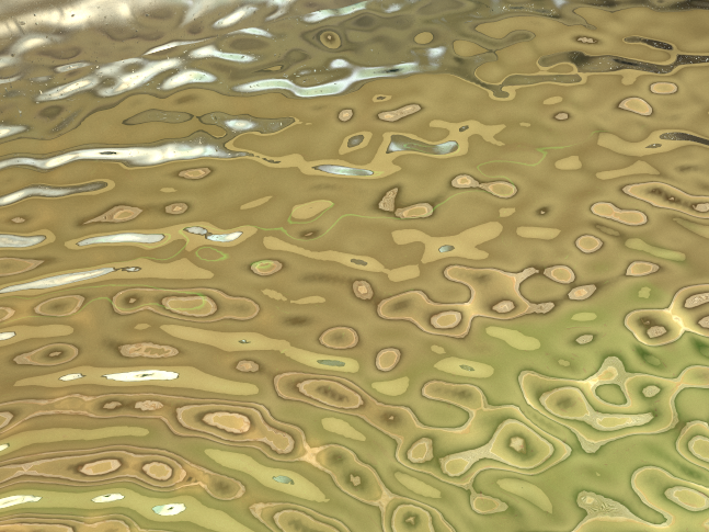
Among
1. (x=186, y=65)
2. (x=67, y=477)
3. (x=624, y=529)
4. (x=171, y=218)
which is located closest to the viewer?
(x=624, y=529)

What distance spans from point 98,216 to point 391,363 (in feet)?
0.96

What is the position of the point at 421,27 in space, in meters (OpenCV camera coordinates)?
(0.07, -0.25, 1.00)

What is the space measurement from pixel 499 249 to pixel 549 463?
20 cm

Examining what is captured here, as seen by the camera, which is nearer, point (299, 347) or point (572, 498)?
point (572, 498)

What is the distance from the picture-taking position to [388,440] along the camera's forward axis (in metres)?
0.69

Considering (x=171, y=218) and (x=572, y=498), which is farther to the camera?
(x=171, y=218)

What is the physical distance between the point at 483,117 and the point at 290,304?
280 millimetres

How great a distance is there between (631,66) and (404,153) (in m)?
0.26

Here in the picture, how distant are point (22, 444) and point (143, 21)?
457 mm

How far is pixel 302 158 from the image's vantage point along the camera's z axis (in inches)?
34.7

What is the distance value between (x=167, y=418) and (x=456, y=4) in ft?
1.84

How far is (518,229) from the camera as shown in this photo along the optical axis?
818 millimetres

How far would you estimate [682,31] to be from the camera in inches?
39.0

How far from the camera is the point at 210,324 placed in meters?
0.77

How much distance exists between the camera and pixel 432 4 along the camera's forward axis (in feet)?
3.37

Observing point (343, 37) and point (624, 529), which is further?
point (343, 37)

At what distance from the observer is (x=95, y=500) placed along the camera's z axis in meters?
0.66

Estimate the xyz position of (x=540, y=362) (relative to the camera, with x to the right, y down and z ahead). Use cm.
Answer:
(14, 7, 73)

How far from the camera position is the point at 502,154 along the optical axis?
876 mm

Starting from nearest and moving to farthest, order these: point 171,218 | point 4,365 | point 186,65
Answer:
point 4,365
point 171,218
point 186,65

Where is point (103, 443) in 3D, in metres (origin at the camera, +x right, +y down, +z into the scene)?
(-0.18, 0.13, 0.69)

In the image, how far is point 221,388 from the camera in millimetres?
717
